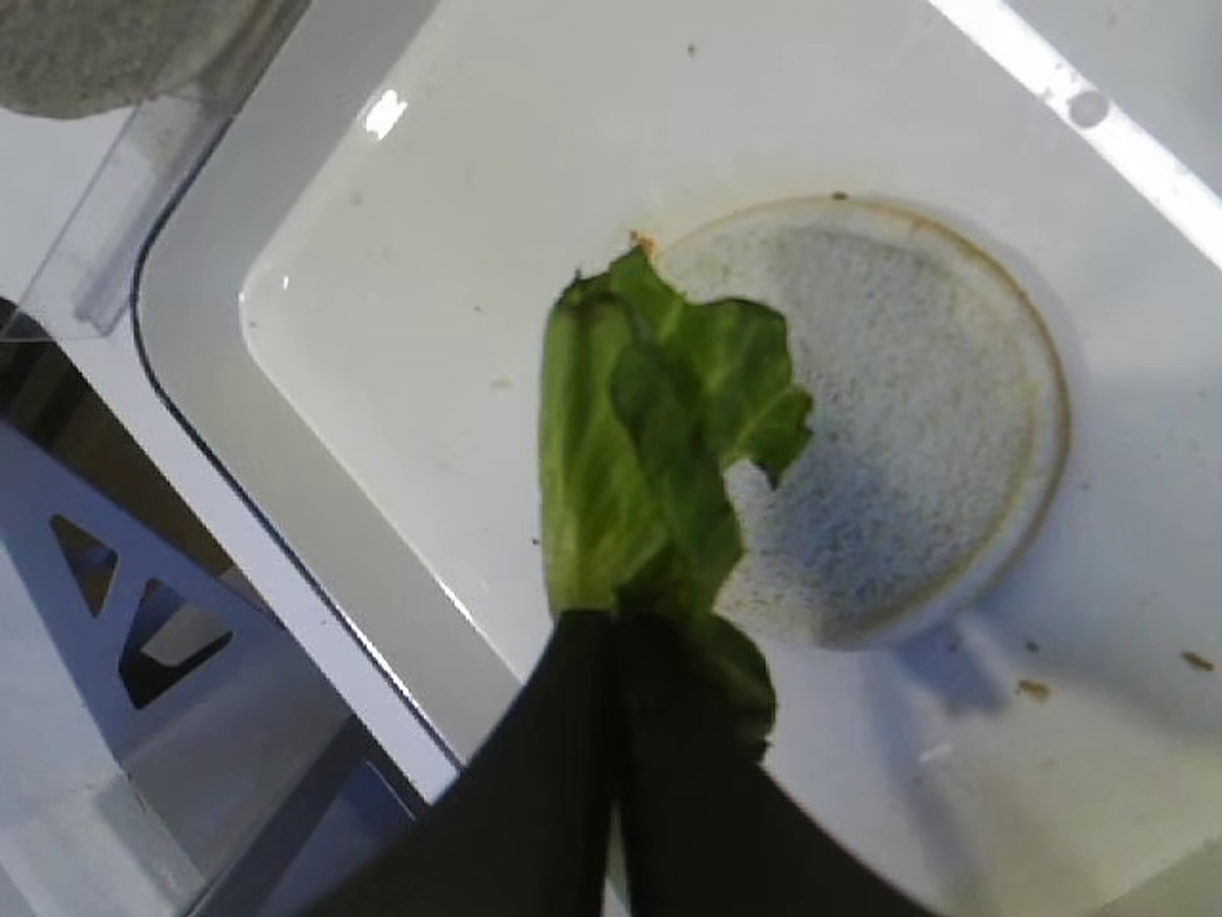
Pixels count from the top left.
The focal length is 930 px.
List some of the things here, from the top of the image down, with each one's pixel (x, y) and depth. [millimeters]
1. gray speckled bowl: [58, 58], 193 mm
2. clear plastic container: [81, 287], 242 mm
3. white plastic tray: [346, 306], 229 mm
4. round speckled plate: [942, 417], 168 mm

